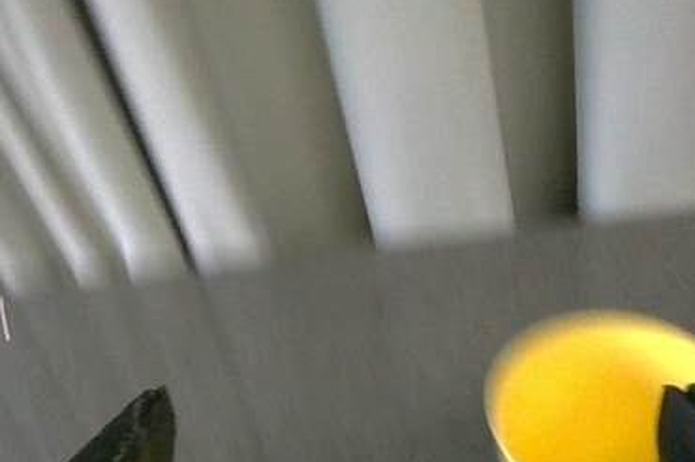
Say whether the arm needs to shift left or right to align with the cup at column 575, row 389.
Right
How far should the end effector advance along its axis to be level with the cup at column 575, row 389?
Around 11.9 centimeters
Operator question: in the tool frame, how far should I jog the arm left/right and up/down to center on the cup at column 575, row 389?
Right by 7.5 centimeters, down by 10.2 centimeters
